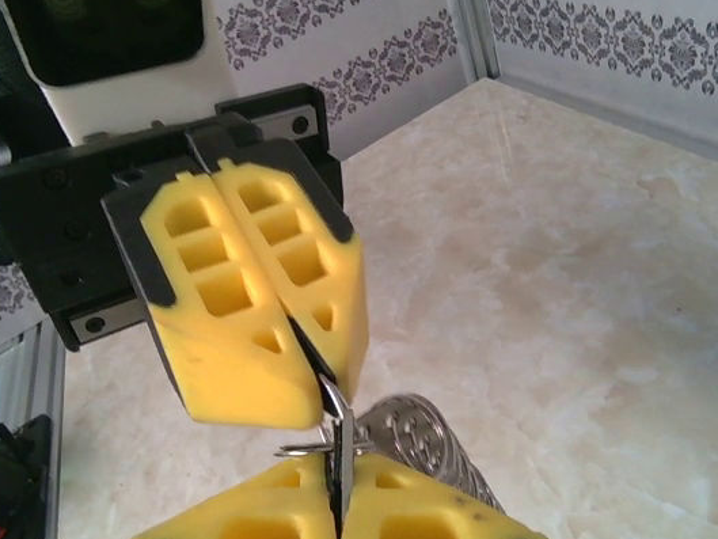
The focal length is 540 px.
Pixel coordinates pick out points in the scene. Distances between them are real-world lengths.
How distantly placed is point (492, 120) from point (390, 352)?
37.9 cm

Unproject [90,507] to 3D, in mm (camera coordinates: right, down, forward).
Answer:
(-249, 220, 476)

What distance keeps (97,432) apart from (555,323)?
467mm

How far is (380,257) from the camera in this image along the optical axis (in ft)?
1.939

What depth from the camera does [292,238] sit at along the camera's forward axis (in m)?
0.127

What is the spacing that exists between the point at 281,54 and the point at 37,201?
0.648 metres

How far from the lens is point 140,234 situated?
0.390 ft

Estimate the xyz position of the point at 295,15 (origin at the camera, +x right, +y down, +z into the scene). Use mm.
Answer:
(-84, -334, 704)

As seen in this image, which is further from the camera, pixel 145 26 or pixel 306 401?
pixel 145 26

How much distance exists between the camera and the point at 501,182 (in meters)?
0.607

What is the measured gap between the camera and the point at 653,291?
1.429 feet

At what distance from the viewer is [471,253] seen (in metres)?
0.543

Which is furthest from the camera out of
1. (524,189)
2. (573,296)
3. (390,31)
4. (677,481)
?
(390,31)

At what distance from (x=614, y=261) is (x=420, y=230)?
0.668 feet

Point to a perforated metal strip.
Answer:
(426,443)

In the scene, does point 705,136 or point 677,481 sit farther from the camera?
point 705,136

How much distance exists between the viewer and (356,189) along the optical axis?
2.327 feet

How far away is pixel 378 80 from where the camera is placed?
0.796 metres
